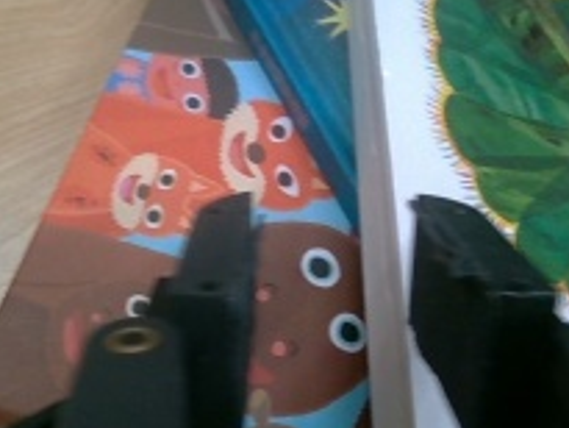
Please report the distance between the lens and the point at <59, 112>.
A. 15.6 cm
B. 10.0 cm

A

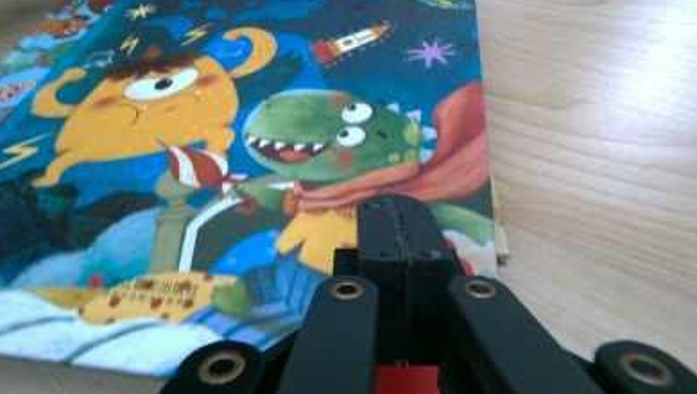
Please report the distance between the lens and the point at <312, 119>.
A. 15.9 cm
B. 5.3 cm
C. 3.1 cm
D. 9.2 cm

A

